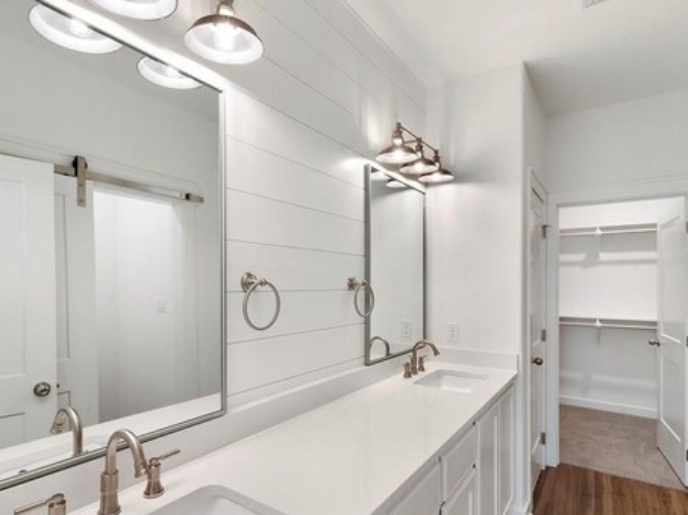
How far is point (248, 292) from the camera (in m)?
1.484
